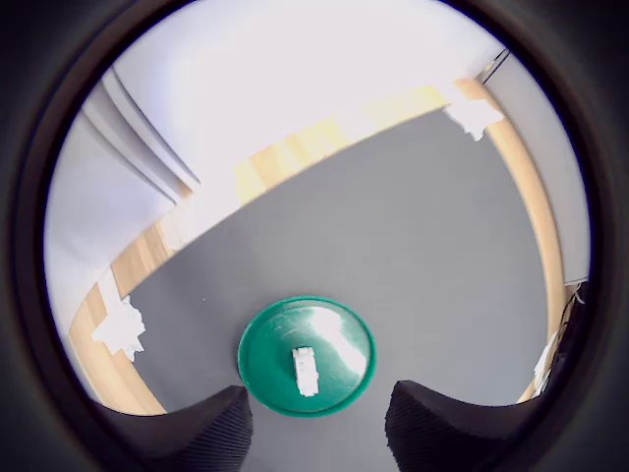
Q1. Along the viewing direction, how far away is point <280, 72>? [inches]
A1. It's about 4.2 in away.

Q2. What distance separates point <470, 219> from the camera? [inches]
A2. Somewhere near 7.2 in.

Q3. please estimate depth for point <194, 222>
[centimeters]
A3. About 16.6 cm from the camera.

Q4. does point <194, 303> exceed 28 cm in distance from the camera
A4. no

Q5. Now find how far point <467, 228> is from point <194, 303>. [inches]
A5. My estimate is 7.9 in.

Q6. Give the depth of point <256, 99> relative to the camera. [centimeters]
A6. Depth: 11.9 cm.

